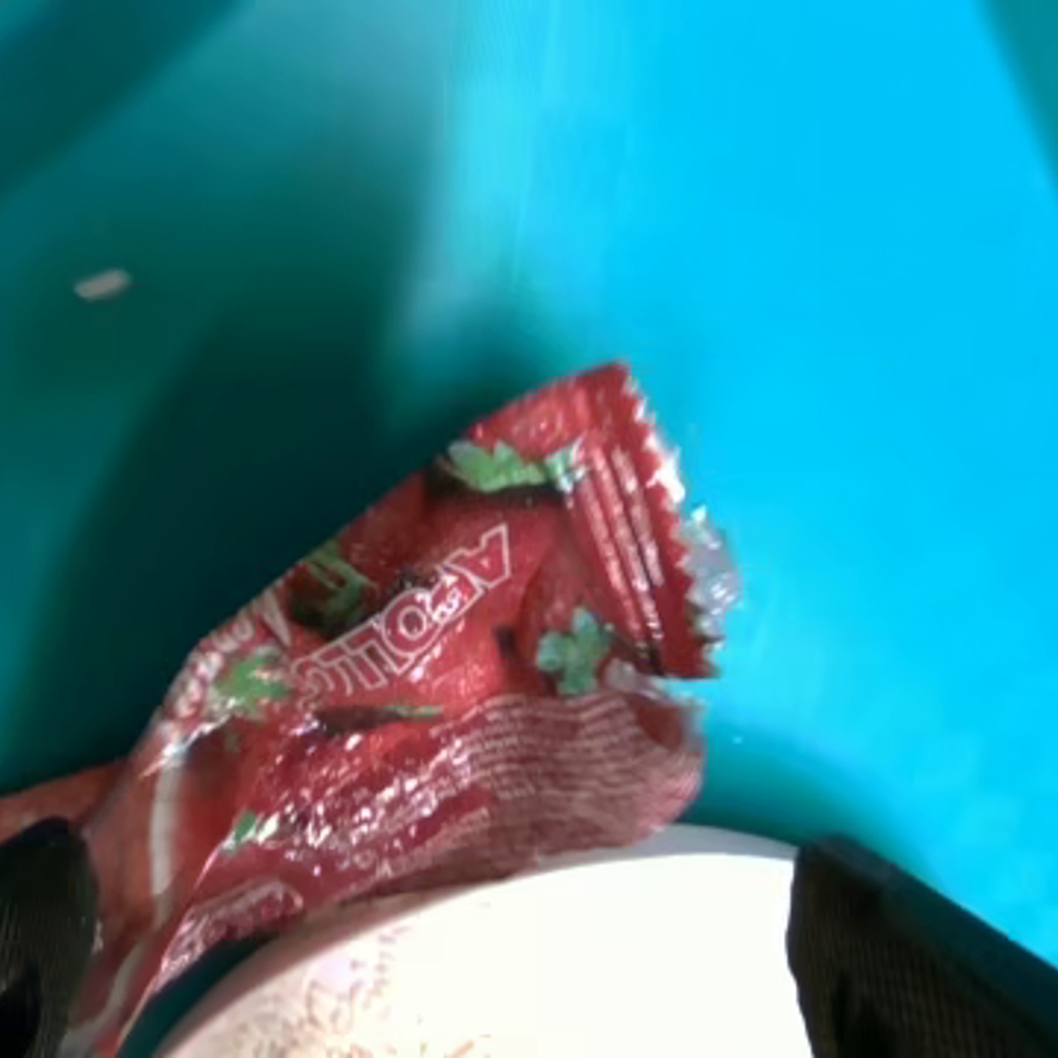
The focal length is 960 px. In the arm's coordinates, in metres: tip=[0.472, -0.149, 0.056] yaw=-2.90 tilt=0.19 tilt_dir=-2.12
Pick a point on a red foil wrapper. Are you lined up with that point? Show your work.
Red foil wrapper: at (421, 733)
Where the gripper would land: (416, 753)
Gap right in the picture ≈ 0.001 m
Gap up in the picture ≈ 0.003 m
Picture right, in the arm's axes = (cos(yaw), sin(yaw)) = (cos(-2.90), sin(-2.90)) = (-0.971, -0.239)
Picture up, in the arm's axes = (-sin(yaw), cos(yaw)) = (0.239, -0.971)
Move = gap right × picture right + gap up × picture up = 0.001 × (-0.971, -0.239) + 0.003 × (0.239, -0.971) = (0.000, -0.003) m
Target = tip + move = (0.472, -0.149) + (0.000, -0.003) = (0.472, -0.152) m
Length of the move = √(0.000² + (-0.003)²) = 0.003 m
Lined up (within 0.02 m)? 0.003 < 0.02, so yes
